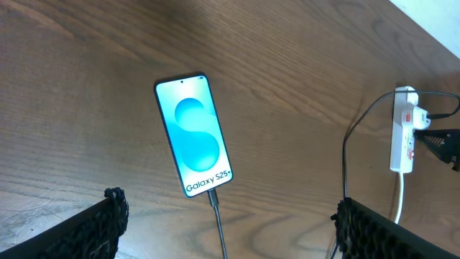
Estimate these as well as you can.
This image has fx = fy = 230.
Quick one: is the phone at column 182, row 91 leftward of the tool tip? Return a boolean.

True

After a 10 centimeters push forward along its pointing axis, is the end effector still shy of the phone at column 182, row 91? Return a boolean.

True

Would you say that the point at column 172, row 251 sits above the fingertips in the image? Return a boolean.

False

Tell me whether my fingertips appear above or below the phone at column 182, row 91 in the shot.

Below

